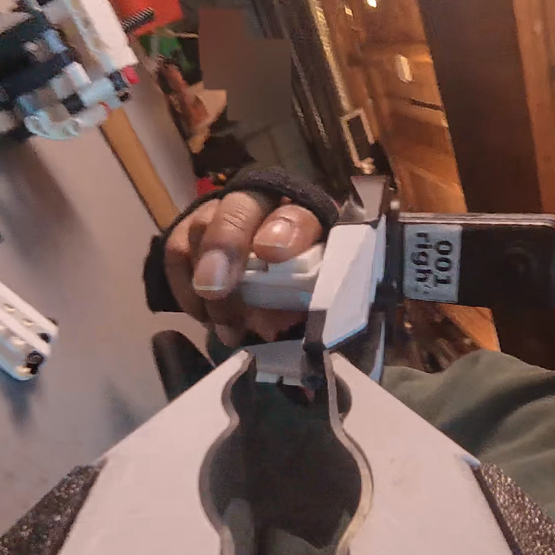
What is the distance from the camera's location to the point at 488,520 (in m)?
0.08

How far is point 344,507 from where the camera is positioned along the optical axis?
0.39 m

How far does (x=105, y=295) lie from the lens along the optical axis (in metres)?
0.37

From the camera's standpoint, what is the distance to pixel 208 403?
4.33 inches

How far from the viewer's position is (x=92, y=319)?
0.32 m

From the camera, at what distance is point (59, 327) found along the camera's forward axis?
0.887 feet

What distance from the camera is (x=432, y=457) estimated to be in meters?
0.09

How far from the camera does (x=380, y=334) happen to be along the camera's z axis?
228 mm
